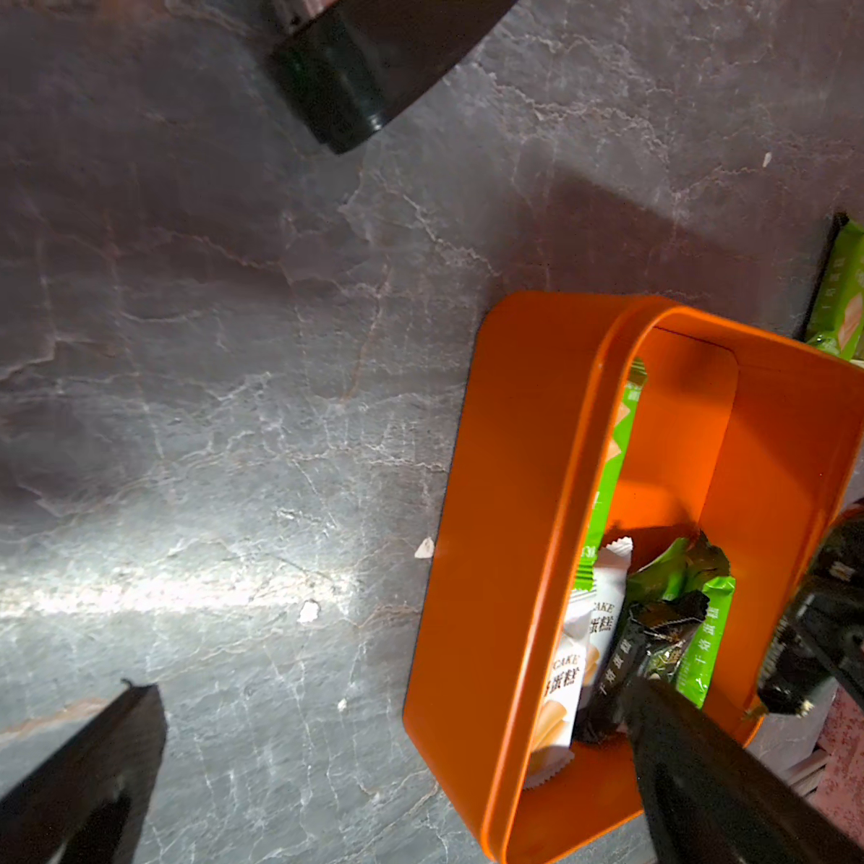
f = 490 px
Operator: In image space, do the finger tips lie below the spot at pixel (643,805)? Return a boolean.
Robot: False.
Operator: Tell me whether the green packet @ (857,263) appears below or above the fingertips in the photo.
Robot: Above.
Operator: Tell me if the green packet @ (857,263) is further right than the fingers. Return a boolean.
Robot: True
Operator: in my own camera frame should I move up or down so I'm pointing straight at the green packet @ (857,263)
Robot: Up.
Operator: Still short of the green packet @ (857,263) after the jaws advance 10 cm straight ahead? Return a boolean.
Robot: True
